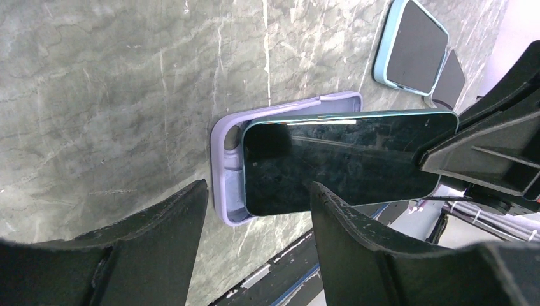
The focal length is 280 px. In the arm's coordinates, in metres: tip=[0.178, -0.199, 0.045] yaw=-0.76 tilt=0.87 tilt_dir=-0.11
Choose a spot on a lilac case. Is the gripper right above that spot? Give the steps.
Lilac case: pixel (342, 102)
Where the gripper would land: (221, 166)
Offset right in the image: about 0.121 m
Offset up in the image: about 0.024 m
Image right, in the arm's axes = (cos(yaw), sin(yaw)) = (cos(-0.76), sin(-0.76)) = (0.725, -0.689)
Image up, in the arm's axes = (-sin(yaw), cos(yaw)) = (0.689, 0.725)
Move = offset right * image right + offset up * image up = 0.121 * (0.725, -0.689) + 0.024 * (0.689, 0.725) = (0.104, -0.066) m
New position = tip + move = (0.178, -0.199) + (0.104, -0.066) = (0.282, -0.265) m
Length of the move = sqrt(0.104^2 + (-0.066)^2) = 0.123 m
Lined up (within 0.02 m)? 0.123 >= 0.02, so no
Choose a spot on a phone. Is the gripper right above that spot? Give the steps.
Phone: pixel (355, 152)
Where the gripper would land: (221, 166)
Offset right in the image: about 0.069 m
Offset up in the image: about 0.005 m
Image right, in the arm's axes = (cos(yaw), sin(yaw)) = (cos(-0.76), sin(-0.76)) = (0.725, -0.689)
Image up, in the arm's axes = (-sin(yaw), cos(yaw)) = (0.689, 0.725)
Move = offset right * image right + offset up * image up = 0.069 * (0.725, -0.689) + 0.005 * (0.689, 0.725) = (0.053, -0.044) m
New position = tip + move = (0.178, -0.199) + (0.053, -0.044) = (0.231, -0.243) m
Length of the move = sqrt(0.053^2 + (-0.044)^2) = 0.069 m
Lined up (within 0.02 m)? 0.069 >= 0.02, so no
